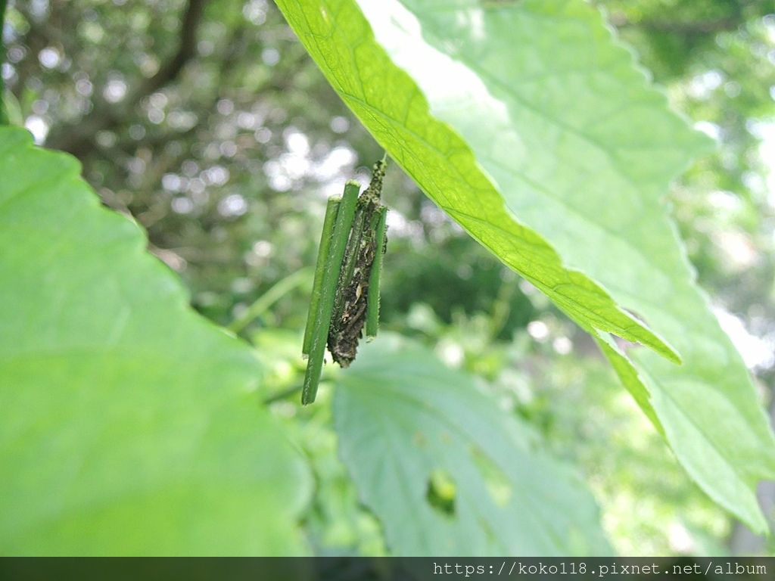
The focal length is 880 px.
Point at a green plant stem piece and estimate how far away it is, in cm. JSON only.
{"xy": [329, 290], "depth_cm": 11.6}
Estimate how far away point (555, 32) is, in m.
0.14
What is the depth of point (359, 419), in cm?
18.2
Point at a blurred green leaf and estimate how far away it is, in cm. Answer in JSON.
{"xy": [452, 463], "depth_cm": 18.9}
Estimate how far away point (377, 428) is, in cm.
18.3
